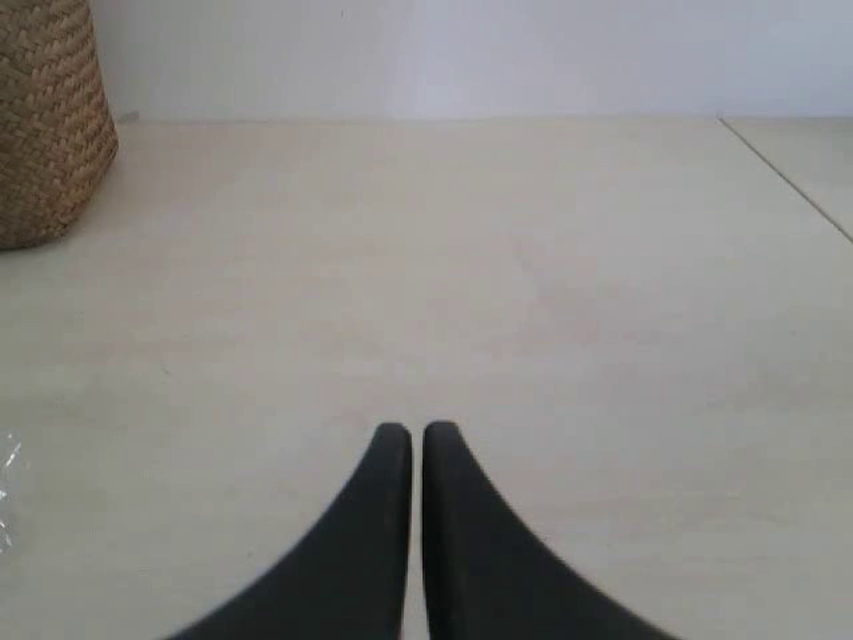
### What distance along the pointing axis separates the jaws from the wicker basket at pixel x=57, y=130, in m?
0.356 m

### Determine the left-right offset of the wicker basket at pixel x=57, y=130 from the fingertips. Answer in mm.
241 mm left

